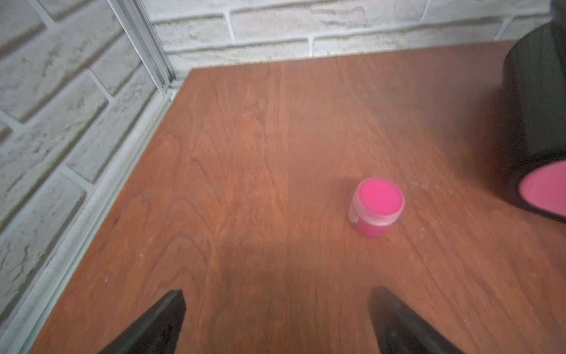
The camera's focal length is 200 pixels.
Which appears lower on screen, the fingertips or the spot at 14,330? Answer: the spot at 14,330
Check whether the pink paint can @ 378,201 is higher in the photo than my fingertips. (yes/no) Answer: yes
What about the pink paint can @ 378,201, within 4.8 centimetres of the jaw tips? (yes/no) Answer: no
